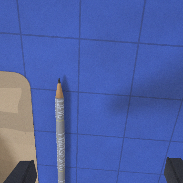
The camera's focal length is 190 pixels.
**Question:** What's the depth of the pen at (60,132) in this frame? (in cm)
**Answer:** 16.4 cm

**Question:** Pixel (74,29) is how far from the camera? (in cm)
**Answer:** 13.3 cm

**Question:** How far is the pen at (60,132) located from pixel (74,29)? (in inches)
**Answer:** 3.4 in

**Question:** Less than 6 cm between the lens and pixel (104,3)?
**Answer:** Nope

